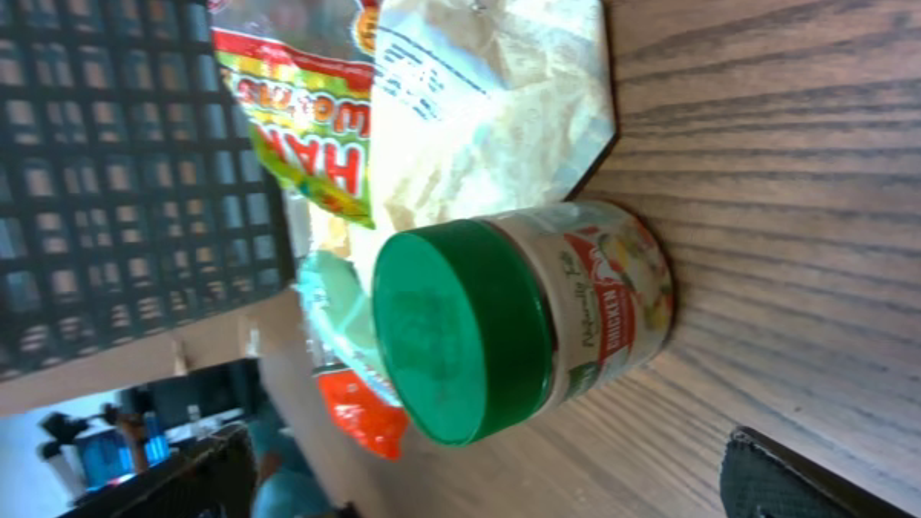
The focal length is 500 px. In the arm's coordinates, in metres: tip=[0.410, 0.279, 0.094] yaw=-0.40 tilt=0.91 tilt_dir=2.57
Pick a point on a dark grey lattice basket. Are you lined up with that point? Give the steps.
Dark grey lattice basket: pixel (144, 239)
Going straight down, the gripper lands at: (743, 325)
Error right in the picture ~ -0.376 m
Error up in the picture ~ -0.024 m (as if seen from straight overhead; perspective puts the point's pixel above the landing spot)
Picture right, in the arm's axes = (cos(yaw), sin(yaw)) = (cos(-0.40), sin(-0.40)) = (0.921, -0.389)
Picture up, in the arm's axes = (-sin(yaw), cos(yaw)) = (0.389, 0.921)
Move = error right * picture right + error up * picture up = -0.376 * (0.921, -0.389) + (-0.024) * (0.389, 0.921) = (-0.356, 0.124) m
Target = tip + move = (0.410, 0.279) + (-0.356, 0.124) = (0.054, 0.403) m
Distance to move = sqrt((-0.356)**2 + 0.124**2) = 0.377 m
Lined up (within 0.02 m)? 0.377 >= 0.02, so no
